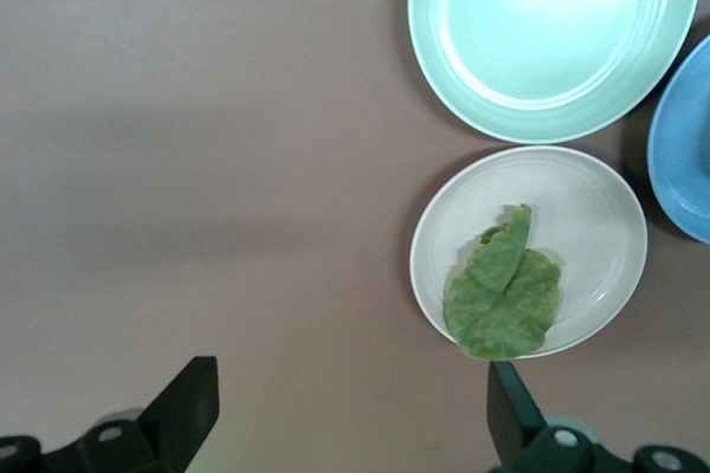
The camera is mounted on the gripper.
Viewing the camera frame through a mirror by mistake, on which side of the gripper would the crinkled green lettuce leaf seem to be, right or left?

Left.

Sliding the camera sideways to centre the crinkled green lettuce leaf, which way should it move, left or right?

Right.

